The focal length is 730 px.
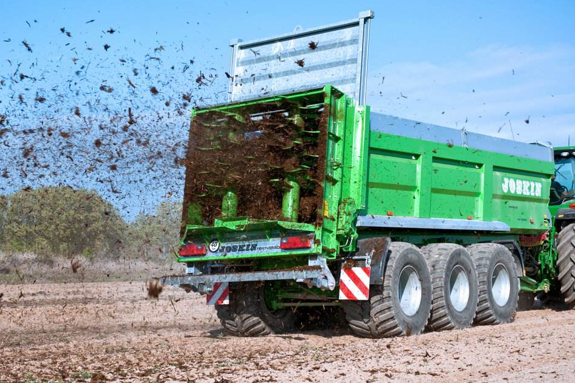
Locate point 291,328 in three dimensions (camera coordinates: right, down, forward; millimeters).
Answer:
(53, 2053, 10930)

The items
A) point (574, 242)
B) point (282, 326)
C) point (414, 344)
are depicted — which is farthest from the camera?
point (574, 242)

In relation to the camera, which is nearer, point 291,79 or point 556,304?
point 291,79

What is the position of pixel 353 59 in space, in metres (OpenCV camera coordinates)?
(0.84, -1.70, 9.65)

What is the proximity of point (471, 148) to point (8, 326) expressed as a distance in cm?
778

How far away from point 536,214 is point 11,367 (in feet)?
31.0

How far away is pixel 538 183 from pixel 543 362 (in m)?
6.63

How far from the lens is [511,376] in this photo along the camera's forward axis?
21.2 feet

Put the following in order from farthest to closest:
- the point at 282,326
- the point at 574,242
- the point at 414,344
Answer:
the point at 574,242 → the point at 282,326 → the point at 414,344

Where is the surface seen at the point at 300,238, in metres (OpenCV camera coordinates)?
(0.15, 0.58, 8.97)

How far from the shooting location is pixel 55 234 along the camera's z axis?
29.4 meters

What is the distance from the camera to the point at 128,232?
1339 inches

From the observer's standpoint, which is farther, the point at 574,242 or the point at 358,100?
the point at 574,242

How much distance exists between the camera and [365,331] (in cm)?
966

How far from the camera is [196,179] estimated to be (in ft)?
31.7

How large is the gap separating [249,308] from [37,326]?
3.63 metres

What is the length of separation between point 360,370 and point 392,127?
4003mm

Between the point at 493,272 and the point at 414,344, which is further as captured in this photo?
the point at 493,272

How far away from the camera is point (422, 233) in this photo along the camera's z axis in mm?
10674

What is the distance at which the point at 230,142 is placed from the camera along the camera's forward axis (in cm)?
940

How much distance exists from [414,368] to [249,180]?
3349 mm

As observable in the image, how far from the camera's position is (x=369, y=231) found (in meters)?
9.72

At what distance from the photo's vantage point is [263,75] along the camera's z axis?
34.2 ft
